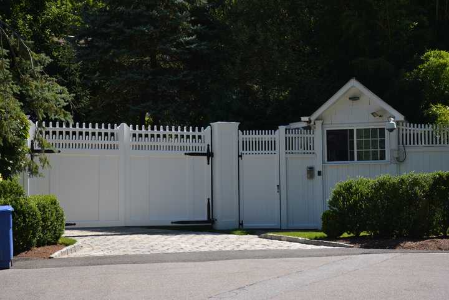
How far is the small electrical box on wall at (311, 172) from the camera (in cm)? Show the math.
Edge pixels: (310, 165), (310, 179)
Physical size ≈ 37.3 cm
Size in pixels = 179 − 165 = 14 px
Focal length ≈ 680 px
Distance = focal length × physical size ÷ size in pixels = 680 × 37.3 ÷ 14 = 1811.7 cm
